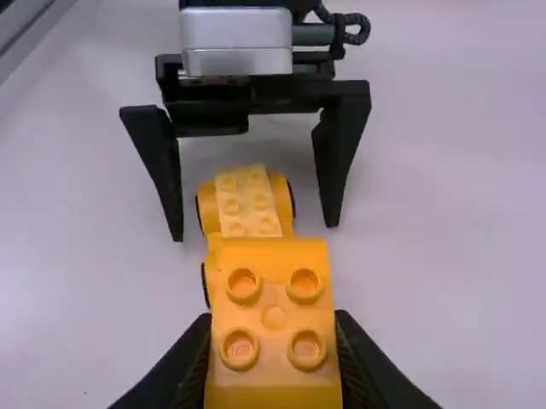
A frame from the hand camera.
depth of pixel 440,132 The depth is 27.4 cm.
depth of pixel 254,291 The depth is 8.5 cm.
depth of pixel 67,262 The depth is 21.2 cm.
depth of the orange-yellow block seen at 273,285 The depth is 8.9 cm.
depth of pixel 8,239 The depth is 22.0 cm.
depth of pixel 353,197 The depth is 23.9 cm.
